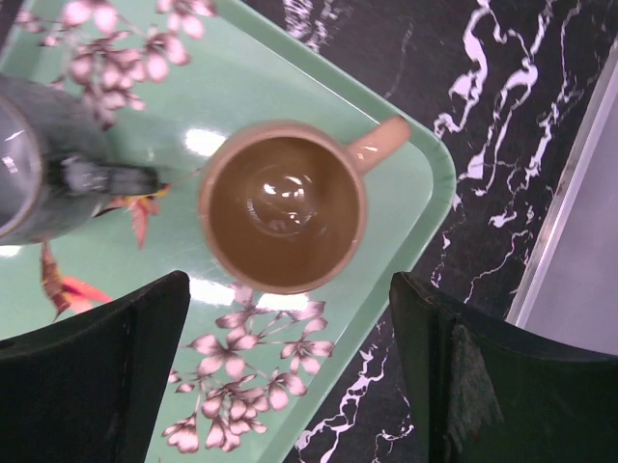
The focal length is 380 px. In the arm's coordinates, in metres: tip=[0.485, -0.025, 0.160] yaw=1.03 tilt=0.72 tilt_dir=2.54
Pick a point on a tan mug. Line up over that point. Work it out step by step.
Tan mug: pixel (282, 204)
Where the gripper would land: (284, 231)
Error right in the image ≈ -0.001 m
Error up in the image ≈ 0.018 m
Image right, in the arm's axes = (cos(yaw), sin(yaw)) = (cos(1.03), sin(1.03)) = (0.515, 0.857)
Image up, in the arm's axes = (-sin(yaw), cos(yaw)) = (-0.857, 0.515)
Move = error right × image right + error up × image up = -0.001 × (0.515, 0.857) + 0.018 × (-0.857, 0.515) = (-0.016, 0.008) m
Target = tip + move = (0.485, -0.025) + (-0.016, 0.008) = (0.469, -0.017) m
Distance to move = √((-0.016)² + 0.008²) = 0.018 m
Lined up already (within 0.02 m)? 0.018 < 0.02, so yes
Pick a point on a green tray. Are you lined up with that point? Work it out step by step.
Green tray: pixel (291, 87)
Where the gripper would land: (284, 231)
Error right in the image ≈ 0.006 m
Error up in the image ≈ 0.101 m
Image right, in the arm's axes = (cos(yaw), sin(yaw)) = (cos(1.03), sin(1.03)) = (0.515, 0.857)
Image up, in the arm's axes = (-sin(yaw), cos(yaw)) = (-0.857, 0.515)
Move = error right × image right + error up × image up = 0.006 × (0.515, 0.857) + 0.101 × (-0.857, 0.515) = (-0.083, 0.057) m
Target = tip + move = (0.485, -0.025) + (-0.083, 0.057) = (0.402, 0.032) m
Distance to move = √((-0.083)² + 0.057²) = 0.101 m
Lined up (within 0.02 m)? 0.101 ≥ 0.02, so no
